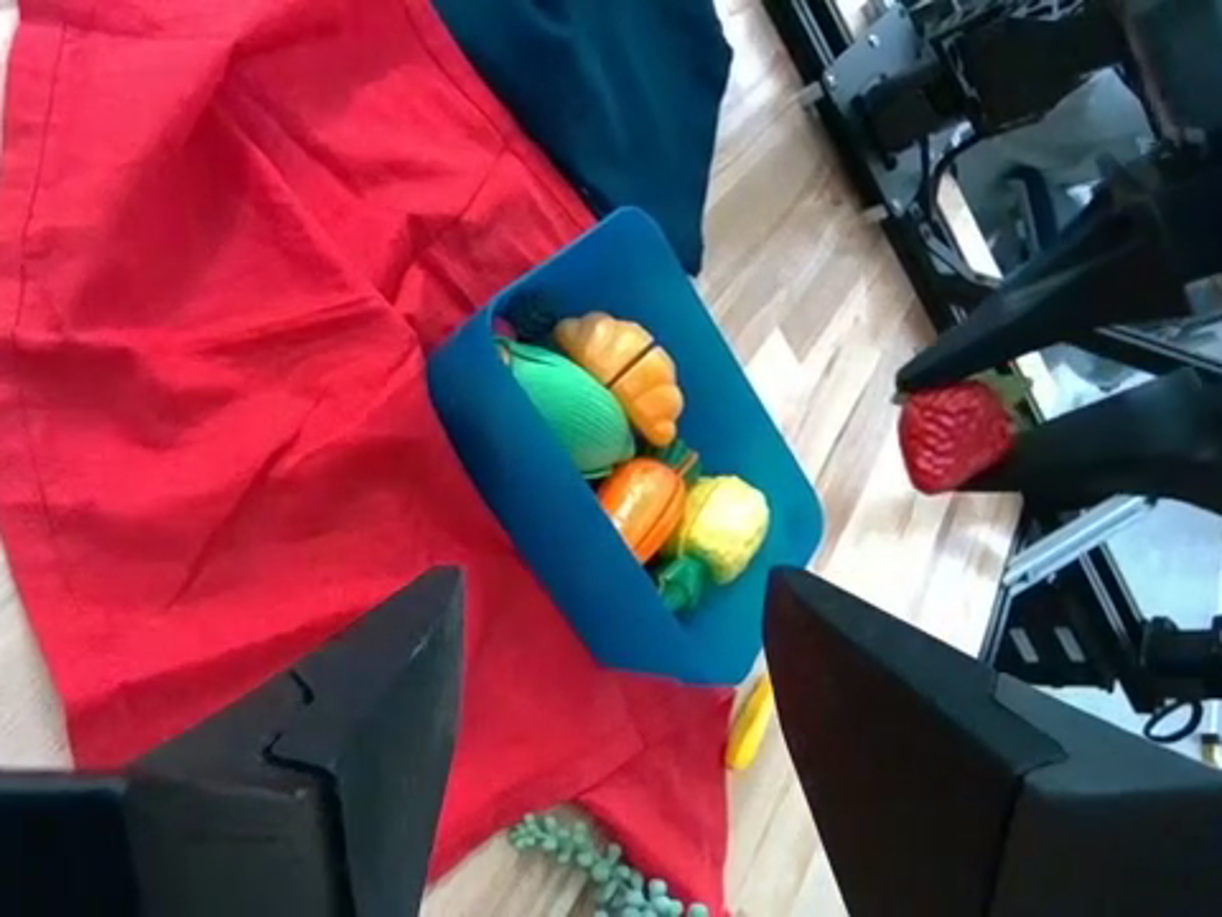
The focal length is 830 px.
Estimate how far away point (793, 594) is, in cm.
9.7
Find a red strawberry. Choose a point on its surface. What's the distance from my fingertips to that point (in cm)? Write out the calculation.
Where the fingertips would meet: at (631, 610), depth ≈ 11.0 cm
Red strawberry: at (953, 419), depth ≈ 23.4 cm
Forward = object depth − fingertip depth = 23.4 − 11.0 = 12.4 cm
Right of the fingertips ≈ 10.4 cm
Down from the fingertips ≈ -3.2 cm
Distance = √(forward² + right² + down²) = √(12.4² + 10.4² + (-3.2)²) = 16.5 cm
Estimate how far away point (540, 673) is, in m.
0.361
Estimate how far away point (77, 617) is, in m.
0.253
